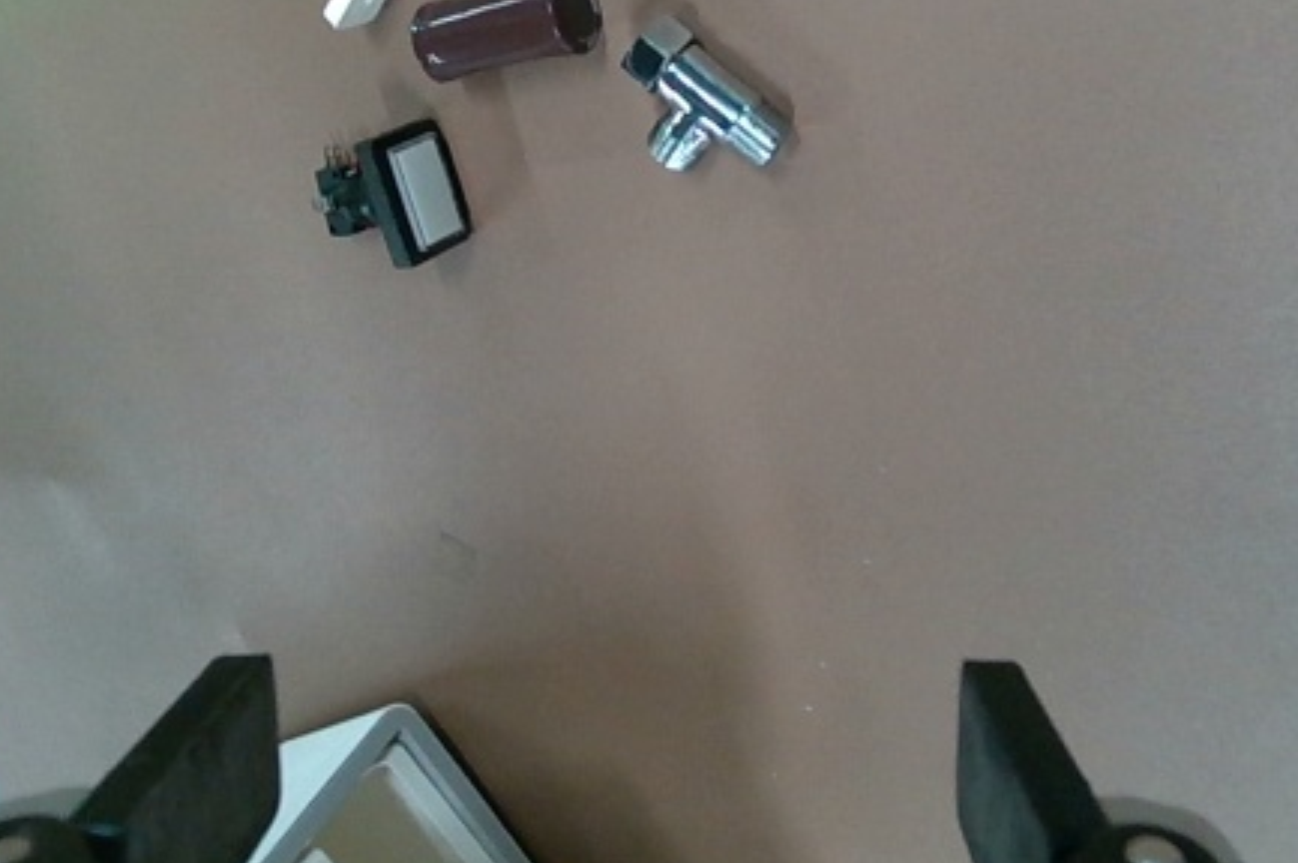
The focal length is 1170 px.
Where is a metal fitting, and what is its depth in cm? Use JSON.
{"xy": [717, 109], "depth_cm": 37.7}
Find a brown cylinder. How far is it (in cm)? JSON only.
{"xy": [544, 16], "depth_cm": 38.1}
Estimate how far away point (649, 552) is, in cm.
49.1
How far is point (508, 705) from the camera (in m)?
0.57
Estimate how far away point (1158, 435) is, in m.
0.38
